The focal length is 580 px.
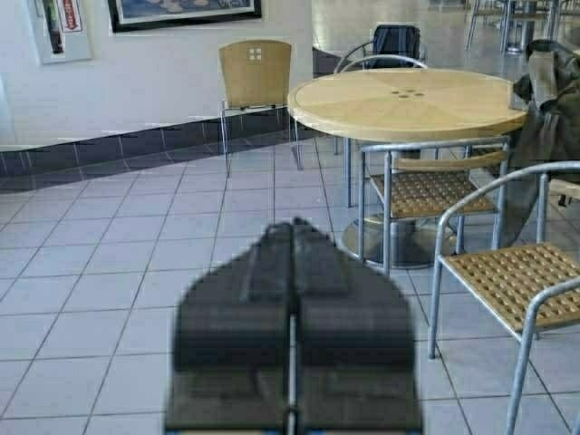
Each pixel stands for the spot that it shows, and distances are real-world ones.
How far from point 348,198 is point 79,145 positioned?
169.6 centimetres

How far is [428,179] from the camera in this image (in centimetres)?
220.4

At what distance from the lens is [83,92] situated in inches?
132.07

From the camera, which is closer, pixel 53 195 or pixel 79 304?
pixel 79 304

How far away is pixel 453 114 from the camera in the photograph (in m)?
2.03

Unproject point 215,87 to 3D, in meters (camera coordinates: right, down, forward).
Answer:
(-0.597, -0.717, 3.608)

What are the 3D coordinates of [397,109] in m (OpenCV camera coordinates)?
(0.304, -0.341, 2.108)

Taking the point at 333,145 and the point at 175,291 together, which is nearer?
the point at 175,291

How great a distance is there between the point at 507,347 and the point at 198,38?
8.219ft

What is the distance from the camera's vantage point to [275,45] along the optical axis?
2.99 meters

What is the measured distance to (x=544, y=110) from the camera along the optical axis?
190.5cm

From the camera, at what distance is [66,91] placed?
3.32 metres

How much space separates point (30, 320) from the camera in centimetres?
215.4

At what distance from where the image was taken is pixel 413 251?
2409 millimetres

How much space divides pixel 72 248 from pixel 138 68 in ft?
4.15

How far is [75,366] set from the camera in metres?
1.91

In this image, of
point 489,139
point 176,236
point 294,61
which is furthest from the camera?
point 294,61

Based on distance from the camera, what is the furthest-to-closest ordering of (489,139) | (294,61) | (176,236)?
(294,61), (176,236), (489,139)

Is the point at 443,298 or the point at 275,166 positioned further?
the point at 275,166

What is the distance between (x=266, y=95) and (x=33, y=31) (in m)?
1.30

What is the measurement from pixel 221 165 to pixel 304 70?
0.90 m

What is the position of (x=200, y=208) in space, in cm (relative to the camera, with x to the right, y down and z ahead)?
(-55.4, 2.5, 291.7)

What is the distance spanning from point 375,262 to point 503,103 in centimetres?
77.6
